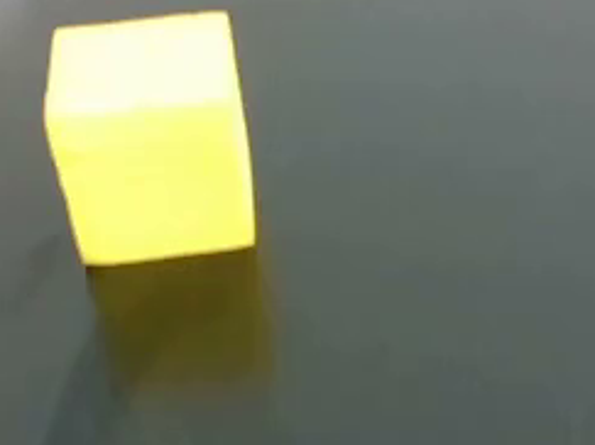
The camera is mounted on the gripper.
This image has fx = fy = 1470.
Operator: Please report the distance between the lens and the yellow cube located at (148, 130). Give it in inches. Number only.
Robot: 9.9
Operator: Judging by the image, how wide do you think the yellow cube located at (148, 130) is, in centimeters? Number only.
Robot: 3.3
